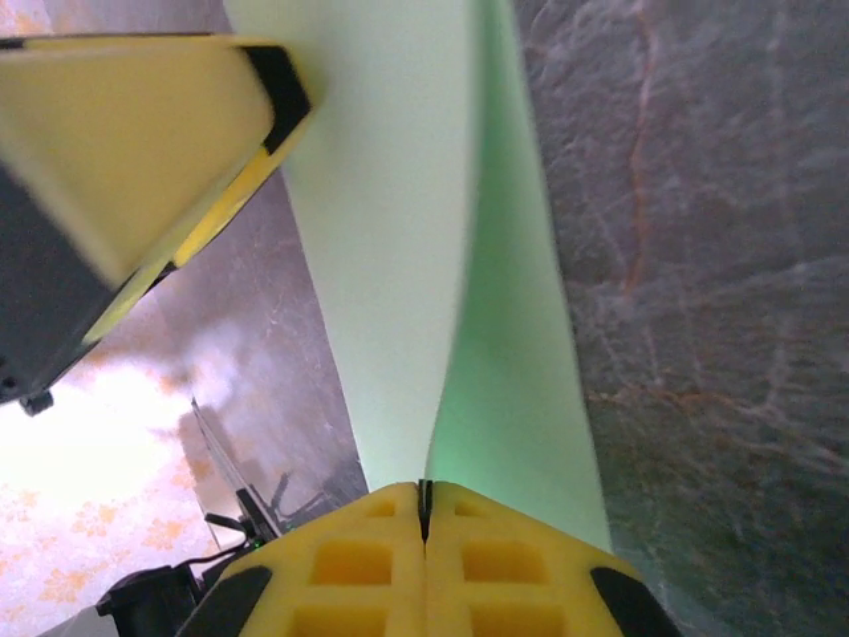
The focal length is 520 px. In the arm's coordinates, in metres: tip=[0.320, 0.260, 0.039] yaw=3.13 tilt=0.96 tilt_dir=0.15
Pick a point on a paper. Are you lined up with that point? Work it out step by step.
Paper: at (398, 239)
Spot straight below the gripper: (516, 457)
Error right in the image ≈ -0.038 m
Error up in the image ≈ 0.033 m
Image right, in the arm's axes = (cos(yaw), sin(yaw)) = (cos(3.13), sin(3.13)) = (-1.000, 0.012)
Image up, in the arm's axes = (-sin(yaw), cos(yaw)) = (-0.012, -1.000)
Move = error right × image right + error up × image up = -0.038 × (-1.000, 0.012) + 0.033 × (-0.012, -1.000) = (0.038, -0.033) m
Target = tip + move = (0.320, 0.260) + (0.038, -0.033) = (0.358, 0.227) m
Distance to move = √(0.038² + (-0.033)²) = 0.050 m
Lined up (within 0.02 m)? 0.050 ≥ 0.02, so no
